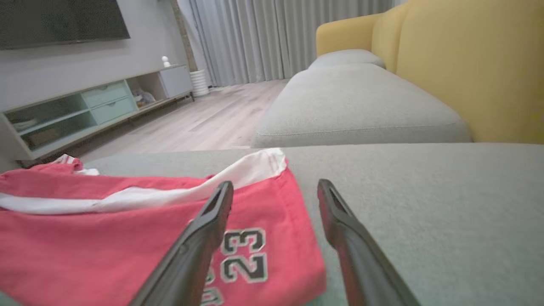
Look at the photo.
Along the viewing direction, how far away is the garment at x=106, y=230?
Its depth is about 15.8 cm.
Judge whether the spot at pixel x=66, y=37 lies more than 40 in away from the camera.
Yes
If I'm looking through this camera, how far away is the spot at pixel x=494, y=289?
Close to 13.5 cm.
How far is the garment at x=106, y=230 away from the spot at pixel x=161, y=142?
The distance is about 175.2 cm.
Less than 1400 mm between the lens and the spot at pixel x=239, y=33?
No
